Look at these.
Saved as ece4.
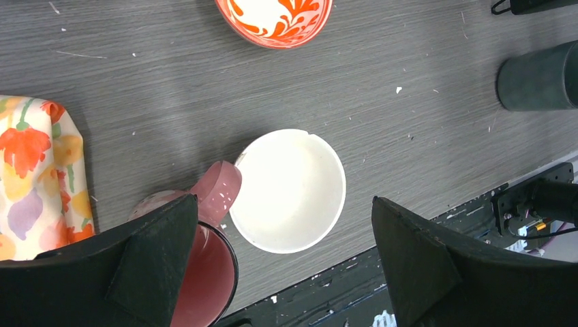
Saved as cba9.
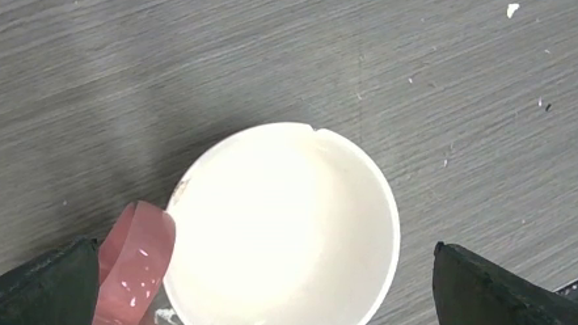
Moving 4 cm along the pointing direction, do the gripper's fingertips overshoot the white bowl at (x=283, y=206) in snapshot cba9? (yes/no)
No

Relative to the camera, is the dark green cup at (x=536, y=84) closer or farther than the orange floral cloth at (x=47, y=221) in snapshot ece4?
Farther

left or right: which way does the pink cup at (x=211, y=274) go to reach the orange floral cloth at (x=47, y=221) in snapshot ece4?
Left

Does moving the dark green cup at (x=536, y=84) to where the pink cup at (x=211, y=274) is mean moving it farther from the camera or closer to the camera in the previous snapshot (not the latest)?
Closer

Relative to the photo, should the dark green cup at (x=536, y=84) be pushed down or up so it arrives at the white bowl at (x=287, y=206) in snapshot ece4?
Down

